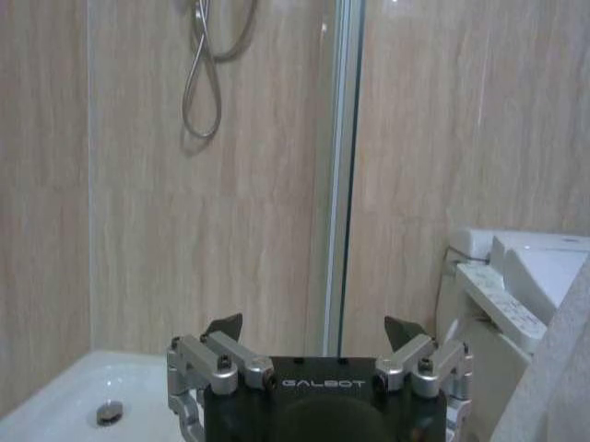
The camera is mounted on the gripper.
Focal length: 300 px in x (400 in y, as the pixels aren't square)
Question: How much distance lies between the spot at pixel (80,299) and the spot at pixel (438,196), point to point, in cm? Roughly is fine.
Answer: Around 124 centimetres.

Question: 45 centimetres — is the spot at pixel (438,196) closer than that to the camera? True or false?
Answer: false

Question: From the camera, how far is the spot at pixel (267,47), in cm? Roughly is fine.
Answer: Looks like 98 centimetres.

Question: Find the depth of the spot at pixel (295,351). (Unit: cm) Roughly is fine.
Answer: Its depth is about 106 centimetres.

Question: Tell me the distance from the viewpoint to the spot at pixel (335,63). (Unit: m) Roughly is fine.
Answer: The camera is 0.61 metres from the spot at pixel (335,63).

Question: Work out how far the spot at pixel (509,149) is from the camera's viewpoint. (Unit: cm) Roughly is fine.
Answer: 101 centimetres from the camera.

